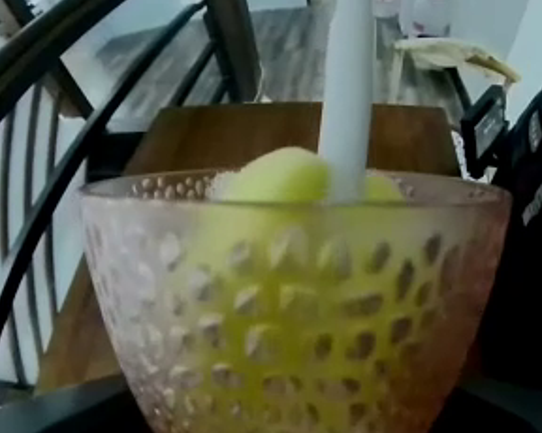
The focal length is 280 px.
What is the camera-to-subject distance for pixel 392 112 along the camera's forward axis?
499mm

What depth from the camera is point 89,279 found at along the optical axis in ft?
1.380

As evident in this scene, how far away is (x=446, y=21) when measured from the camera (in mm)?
1629

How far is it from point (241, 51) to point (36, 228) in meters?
1.191

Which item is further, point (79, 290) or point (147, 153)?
point (147, 153)

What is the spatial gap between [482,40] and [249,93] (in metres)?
1.330

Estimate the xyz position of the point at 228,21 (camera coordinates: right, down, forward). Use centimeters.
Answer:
(-19.0, -85.1, 110.1)

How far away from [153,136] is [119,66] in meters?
2.834

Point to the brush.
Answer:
[347,6]

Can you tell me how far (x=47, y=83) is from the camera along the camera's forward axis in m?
1.626

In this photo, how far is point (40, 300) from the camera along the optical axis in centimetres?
173.6

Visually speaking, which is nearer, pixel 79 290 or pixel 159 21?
pixel 79 290

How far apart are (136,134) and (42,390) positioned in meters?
1.910

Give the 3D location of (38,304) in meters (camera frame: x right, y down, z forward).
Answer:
(-1.721, 0.632, 1.723)

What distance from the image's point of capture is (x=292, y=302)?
45 millimetres

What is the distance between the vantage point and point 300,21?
8.507 feet

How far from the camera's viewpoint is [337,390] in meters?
0.048

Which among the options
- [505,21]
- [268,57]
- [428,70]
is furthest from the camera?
[268,57]

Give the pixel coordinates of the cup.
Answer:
[298,343]
